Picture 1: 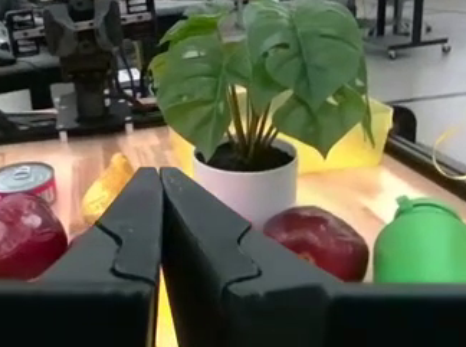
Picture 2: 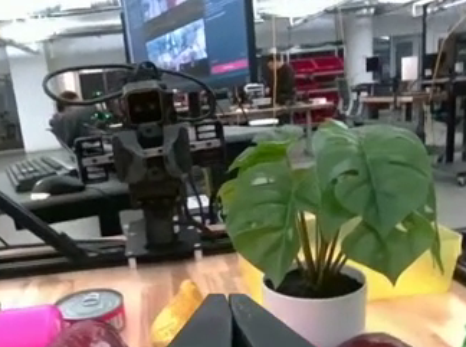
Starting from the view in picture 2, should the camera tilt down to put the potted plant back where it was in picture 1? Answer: yes
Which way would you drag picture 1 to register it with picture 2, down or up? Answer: down
